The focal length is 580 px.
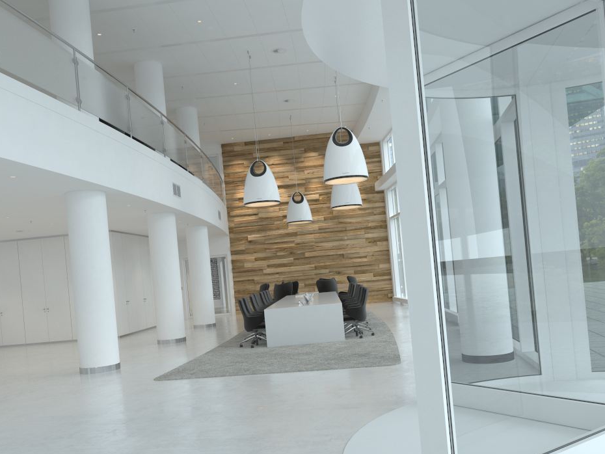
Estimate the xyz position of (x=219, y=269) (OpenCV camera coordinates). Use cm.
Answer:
(-326, 168, 2269)

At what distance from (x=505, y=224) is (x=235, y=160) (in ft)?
68.5

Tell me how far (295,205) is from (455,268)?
16755 millimetres

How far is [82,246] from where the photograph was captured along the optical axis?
32.0 feet

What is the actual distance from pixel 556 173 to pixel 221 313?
21.0 metres

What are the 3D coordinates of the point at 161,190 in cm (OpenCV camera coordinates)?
(-299, -76, 1237)

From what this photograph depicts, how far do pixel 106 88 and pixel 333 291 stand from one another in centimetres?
989

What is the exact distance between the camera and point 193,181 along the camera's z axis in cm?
1525

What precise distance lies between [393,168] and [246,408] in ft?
45.0

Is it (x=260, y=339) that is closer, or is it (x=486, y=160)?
(x=486, y=160)

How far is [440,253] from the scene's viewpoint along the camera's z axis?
8.66 ft

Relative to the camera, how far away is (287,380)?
7342 millimetres

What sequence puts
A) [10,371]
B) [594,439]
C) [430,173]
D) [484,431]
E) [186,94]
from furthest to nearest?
[186,94]
[10,371]
[430,173]
[484,431]
[594,439]

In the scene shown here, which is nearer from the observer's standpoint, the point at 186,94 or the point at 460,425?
the point at 460,425

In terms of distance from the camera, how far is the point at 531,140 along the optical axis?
2344 mm

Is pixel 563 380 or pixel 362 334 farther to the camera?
pixel 362 334

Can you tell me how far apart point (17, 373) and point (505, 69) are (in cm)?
1061

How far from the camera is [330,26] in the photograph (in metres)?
4.28

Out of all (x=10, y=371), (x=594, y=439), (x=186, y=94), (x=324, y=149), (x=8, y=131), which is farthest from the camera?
(x=324, y=149)

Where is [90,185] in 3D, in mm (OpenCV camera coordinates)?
(-3442, -673, 9465)

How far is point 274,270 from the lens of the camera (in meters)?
22.4

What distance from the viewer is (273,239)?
22.5 metres

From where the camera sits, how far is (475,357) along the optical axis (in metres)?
2.50
